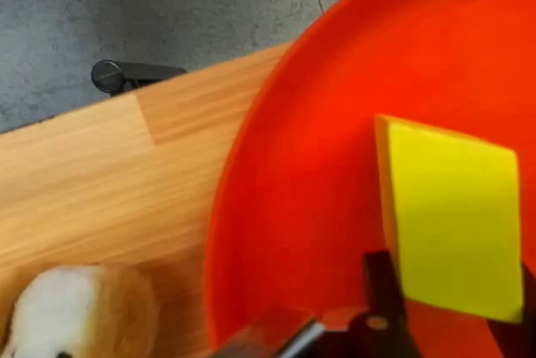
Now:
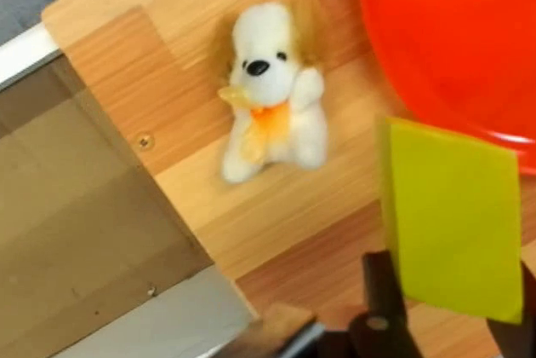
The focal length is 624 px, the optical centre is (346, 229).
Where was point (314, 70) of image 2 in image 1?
out of view
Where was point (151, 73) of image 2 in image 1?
out of view
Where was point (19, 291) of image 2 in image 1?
out of view
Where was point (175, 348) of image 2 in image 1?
out of view
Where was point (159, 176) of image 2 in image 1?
out of view
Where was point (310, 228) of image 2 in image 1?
out of view
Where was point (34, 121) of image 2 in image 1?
out of view
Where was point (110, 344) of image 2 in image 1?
out of view
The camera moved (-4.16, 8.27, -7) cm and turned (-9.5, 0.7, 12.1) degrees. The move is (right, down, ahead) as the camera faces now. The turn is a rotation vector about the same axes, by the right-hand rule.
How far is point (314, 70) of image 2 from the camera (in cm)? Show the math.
Match in image 1: out of view, so can't triangulate
Depth by eye ~ 22.5 cm
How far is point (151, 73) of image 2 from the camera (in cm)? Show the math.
Match in image 1: out of view, so can't triangulate
Depth by eye ~ 24.9 cm
